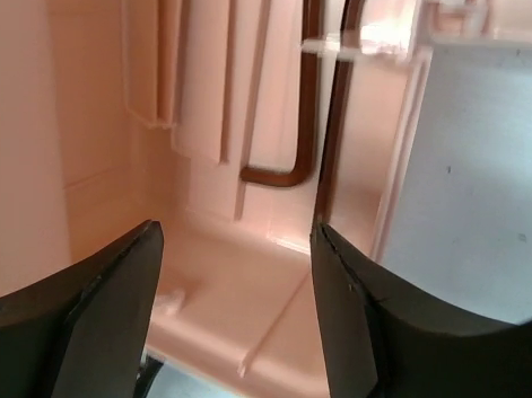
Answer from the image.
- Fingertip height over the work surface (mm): 128
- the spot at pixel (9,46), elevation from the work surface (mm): 133
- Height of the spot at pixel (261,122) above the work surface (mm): 0
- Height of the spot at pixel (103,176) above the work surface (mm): 28
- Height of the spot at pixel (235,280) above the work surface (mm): 40
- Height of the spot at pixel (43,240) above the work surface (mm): 130
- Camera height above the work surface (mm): 246
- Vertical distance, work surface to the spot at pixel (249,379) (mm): 100
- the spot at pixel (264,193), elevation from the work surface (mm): 0
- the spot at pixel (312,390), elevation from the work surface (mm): 96
